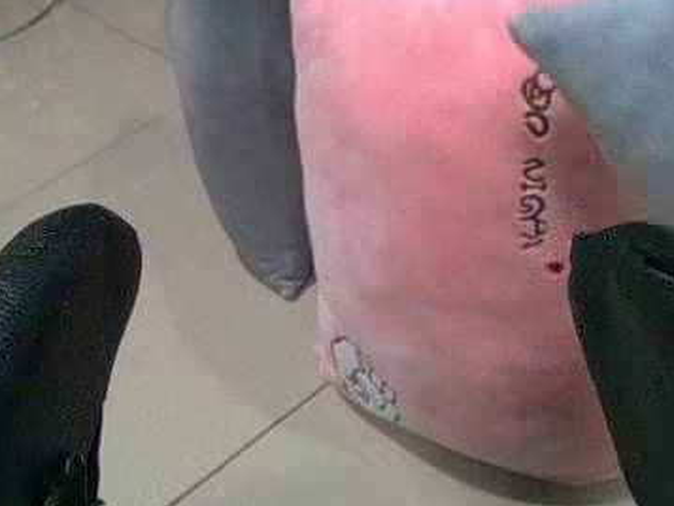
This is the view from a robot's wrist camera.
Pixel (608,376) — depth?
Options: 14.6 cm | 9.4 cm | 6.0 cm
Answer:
9.4 cm
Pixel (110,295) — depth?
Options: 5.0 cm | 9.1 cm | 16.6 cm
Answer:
9.1 cm
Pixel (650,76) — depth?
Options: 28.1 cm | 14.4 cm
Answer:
28.1 cm
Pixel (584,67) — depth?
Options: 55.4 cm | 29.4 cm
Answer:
29.4 cm
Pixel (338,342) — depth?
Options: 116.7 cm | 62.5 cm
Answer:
62.5 cm
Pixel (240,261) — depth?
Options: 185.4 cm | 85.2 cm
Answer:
85.2 cm
